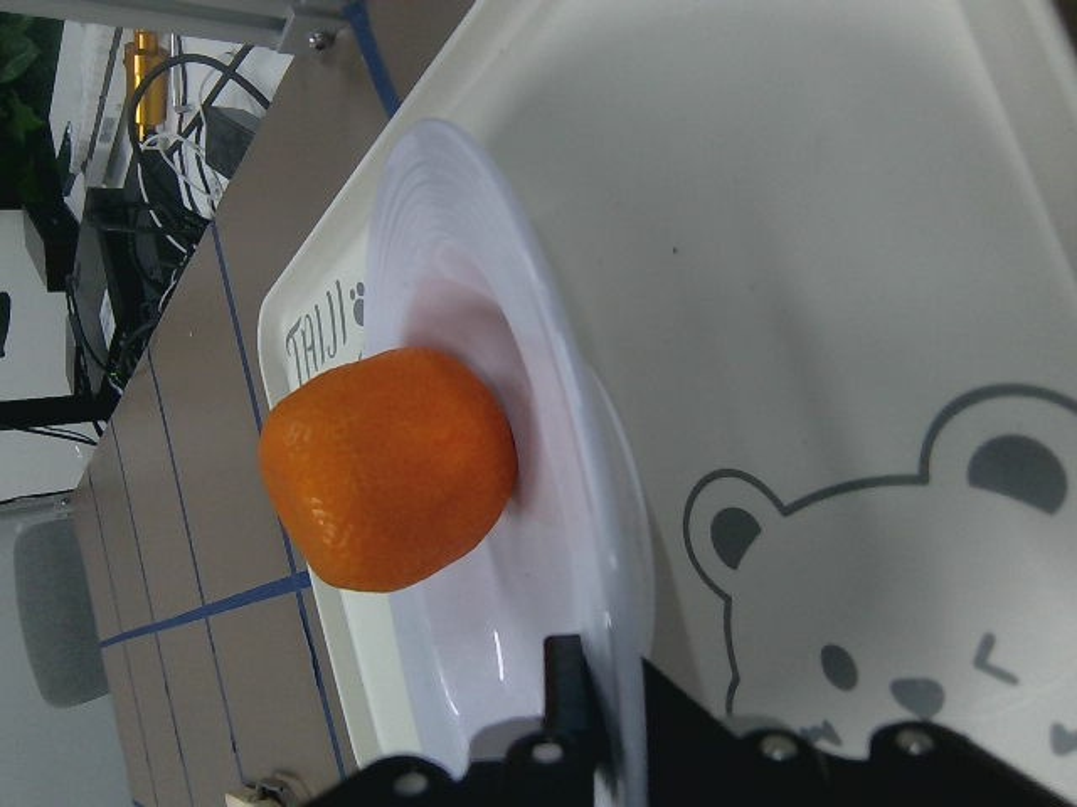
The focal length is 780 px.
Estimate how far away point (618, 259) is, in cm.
21.7
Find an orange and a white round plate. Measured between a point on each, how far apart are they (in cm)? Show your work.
Orange: pixel (387, 458), depth ≈ 20.4 cm
White round plate: pixel (458, 276), depth ≈ 22.2 cm
Difference across the image ≈ 5.3 cm
Depth difference = 22.2 - 20.4 = 1.8 cm
Total distance = √(difference across the image² + depth difference²) = √(5.3² + 1.8²) = 5.6 cm
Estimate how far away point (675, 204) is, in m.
0.198
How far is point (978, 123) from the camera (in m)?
0.141
